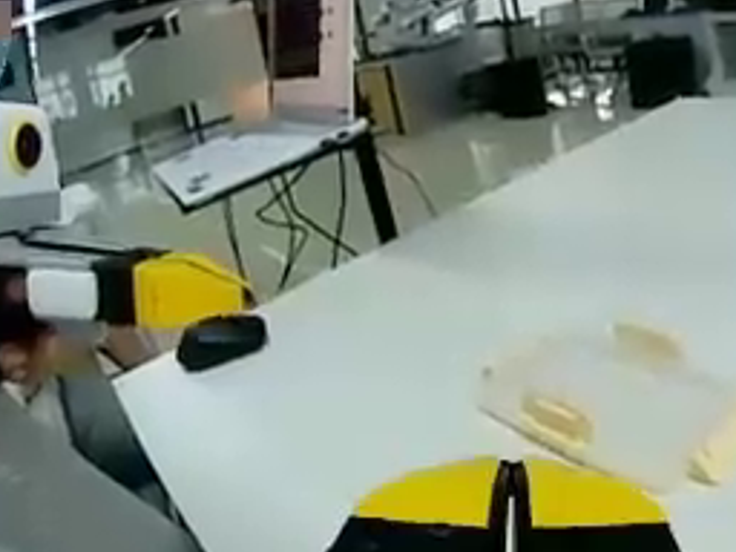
How far into the scene is point (205, 280), counting from the camera? Answer in mm. Just the number.
=> 233
How far into the scene is point (599, 352), counting from the camera? Answer in mm. Just the number.
=> 444
How far into the scene is point (334, 447), counting from the camera? Answer in mm. Just the number.
=> 435
How far into the scene is point (173, 76), counting from the camera? Answer in mm. Just the number.
=> 4836
How far into the scene is point (191, 188), counting from the camera? Answer in mm. Just the number.
=> 758
